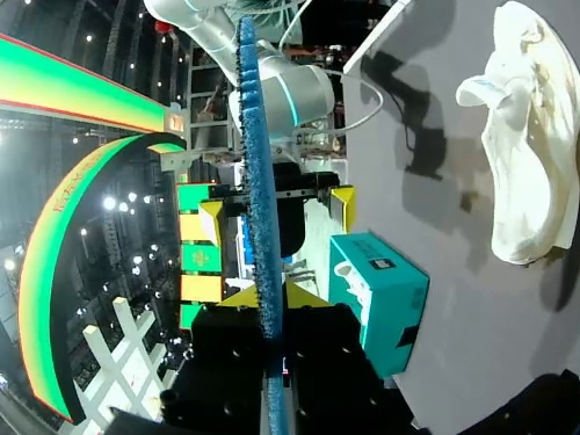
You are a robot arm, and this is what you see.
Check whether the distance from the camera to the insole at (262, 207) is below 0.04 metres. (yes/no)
no

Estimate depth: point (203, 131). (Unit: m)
It's 2.267 metres away.

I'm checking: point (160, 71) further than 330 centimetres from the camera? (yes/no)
yes

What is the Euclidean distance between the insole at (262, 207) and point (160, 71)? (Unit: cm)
Best guess: 736.7 centimetres.

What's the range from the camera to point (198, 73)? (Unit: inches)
The camera is 83.5 inches from point (198, 73).

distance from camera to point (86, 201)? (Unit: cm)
It's roughly 360.2 centimetres from the lens.

